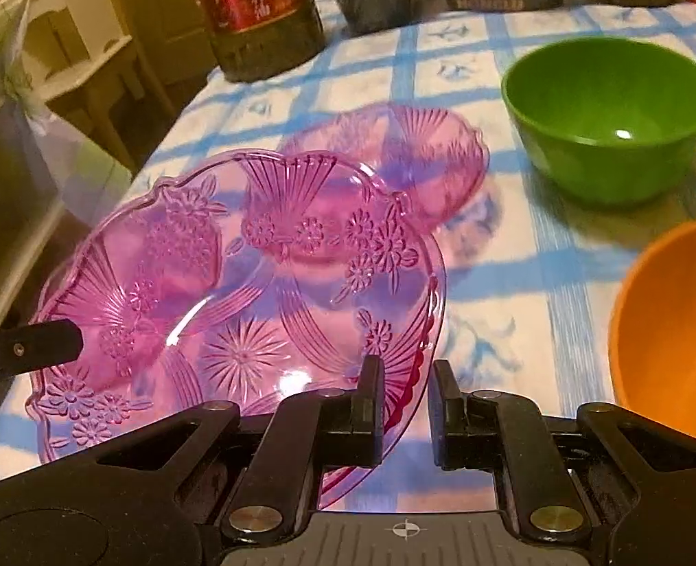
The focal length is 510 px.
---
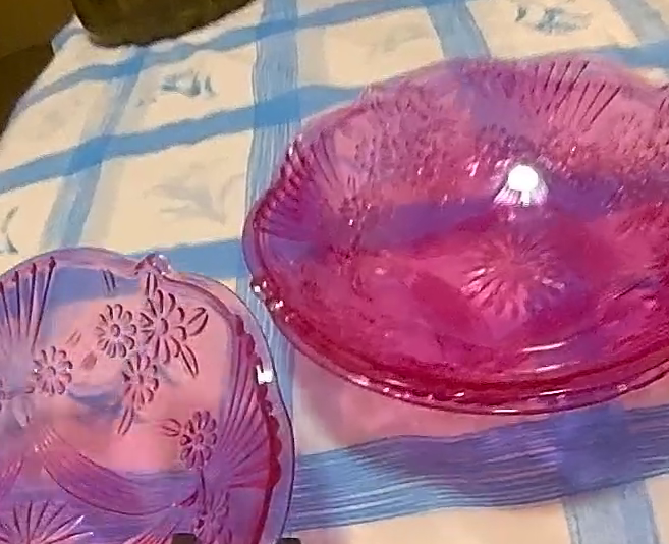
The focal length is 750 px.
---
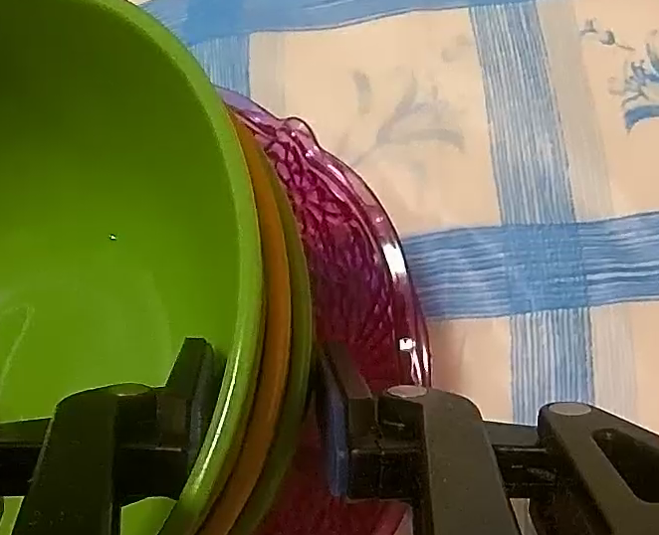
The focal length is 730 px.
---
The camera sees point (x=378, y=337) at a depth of 19 centimeters.
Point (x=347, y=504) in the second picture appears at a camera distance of 23 centimeters.
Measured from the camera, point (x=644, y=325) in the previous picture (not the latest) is 24 centimeters away.
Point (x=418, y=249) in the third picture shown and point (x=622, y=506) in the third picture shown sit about 17 centimeters from each other.
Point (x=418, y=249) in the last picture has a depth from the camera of 24 centimeters.
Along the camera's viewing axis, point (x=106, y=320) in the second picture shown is 21 centimeters out.
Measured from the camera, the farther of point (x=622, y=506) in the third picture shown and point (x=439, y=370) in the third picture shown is point (x=439, y=370) in the third picture shown.
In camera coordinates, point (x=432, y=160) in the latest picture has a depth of 25 centimeters.
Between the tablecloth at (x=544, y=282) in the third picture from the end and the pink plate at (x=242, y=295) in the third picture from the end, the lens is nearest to the pink plate.
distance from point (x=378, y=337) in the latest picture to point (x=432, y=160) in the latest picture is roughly 8 centimeters
